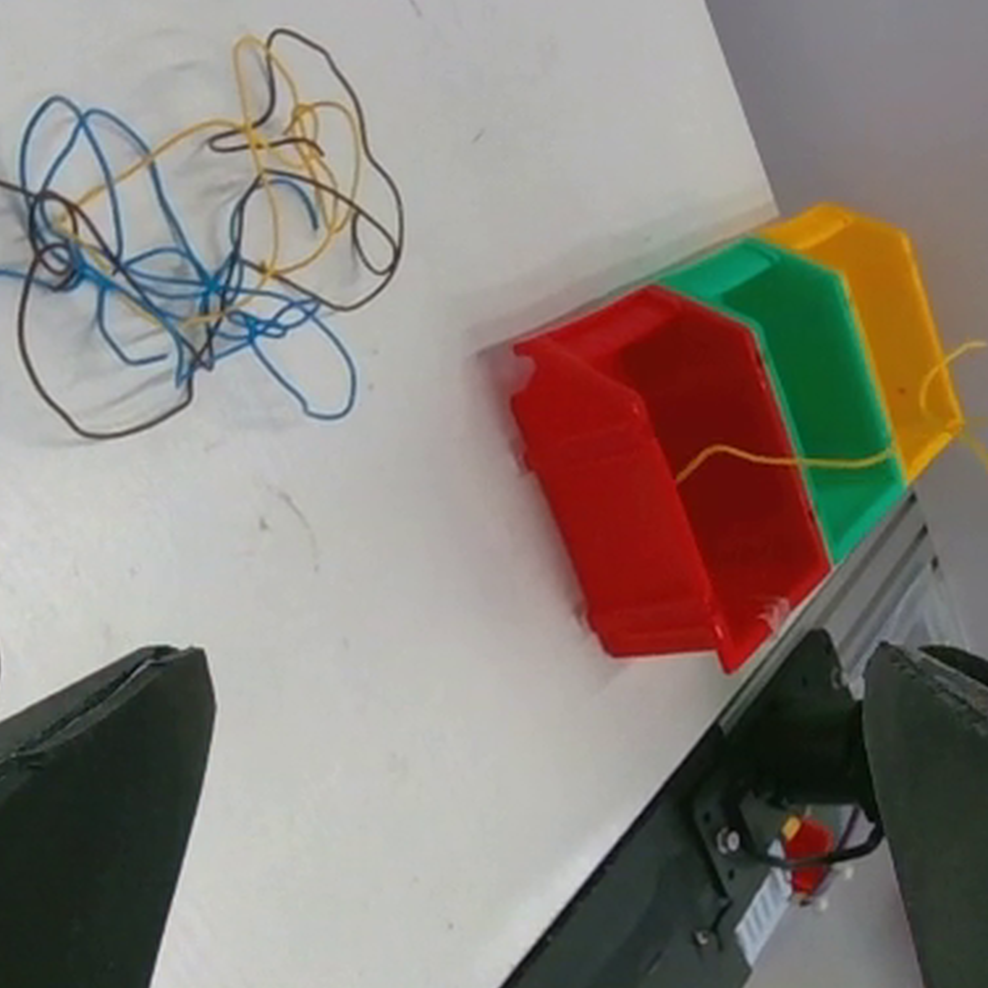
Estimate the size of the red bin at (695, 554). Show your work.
Physical size ≈ 19.3 cm
Opposite edges: (607, 304), (734, 670)
Size in the image = √((734 - 607)² + (670 - 304)²) = 387 px
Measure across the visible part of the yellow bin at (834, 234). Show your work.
Physical size ≈ 18.0 cm
Opposite edges: (816, 204), (951, 432)
Size in the image = √((951 - 816)² + (432 - 204)²) = 265 px
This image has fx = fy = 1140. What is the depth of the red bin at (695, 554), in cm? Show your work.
Depth = focal length · physical size / size in the image = 1140 · 19.3 / 387 = 56.9 cm
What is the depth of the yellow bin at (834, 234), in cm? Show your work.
Depth = focal length · physical size / size in the image = 1140 · 18.0 / 265 = 77.4 cm
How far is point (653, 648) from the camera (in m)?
0.566
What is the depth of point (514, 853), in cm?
52.5
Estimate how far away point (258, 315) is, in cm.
45.8
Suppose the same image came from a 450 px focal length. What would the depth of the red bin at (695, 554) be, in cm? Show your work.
Depth = focal length · physical size / size in the image = 450 · 19.3 / 387 = 22.4 cm
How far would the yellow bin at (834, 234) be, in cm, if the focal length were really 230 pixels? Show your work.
Depth = focal length · physical size / size in the image = 230 · 18.0 / 265 = 15.6 cm
